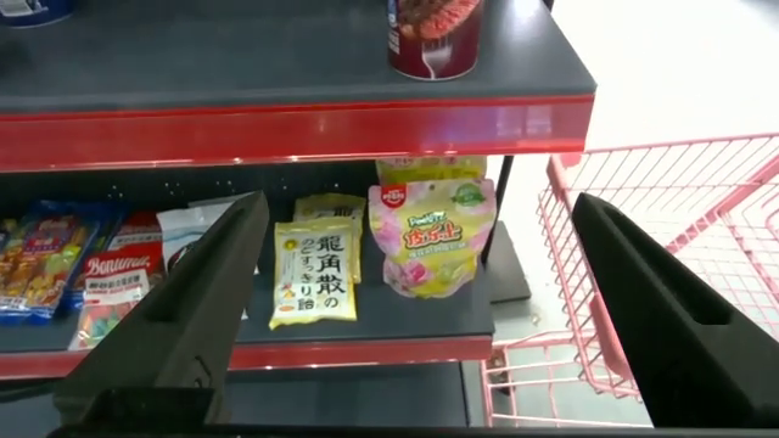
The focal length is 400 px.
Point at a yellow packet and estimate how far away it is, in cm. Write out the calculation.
Position in the image: (314, 285)
Opposite edges: (275, 274), (350, 271)
Size in pixels = √((350 - 275)² + (274 - 271)²) = 75 px
Actual size ≈ 12.0 cm
Distance = focal length · actual size / size in pixels = 400 · 12.0 / 75 = 64.0 cm
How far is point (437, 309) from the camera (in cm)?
63.9
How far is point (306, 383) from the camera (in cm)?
93.4
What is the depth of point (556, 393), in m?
1.03
